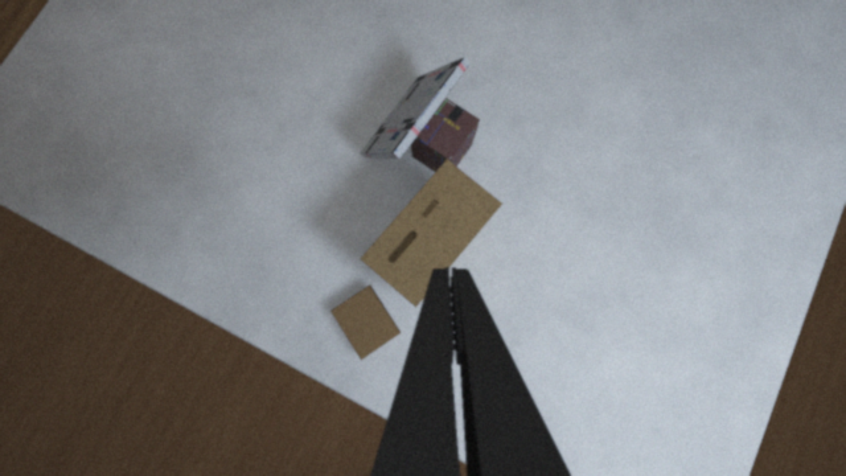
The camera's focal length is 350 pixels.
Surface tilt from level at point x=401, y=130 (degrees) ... 55
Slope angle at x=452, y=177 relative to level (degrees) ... 0
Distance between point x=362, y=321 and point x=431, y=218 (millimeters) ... 122
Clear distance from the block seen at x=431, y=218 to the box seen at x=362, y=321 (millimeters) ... 16
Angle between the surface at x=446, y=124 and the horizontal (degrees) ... 0
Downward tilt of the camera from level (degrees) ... 82
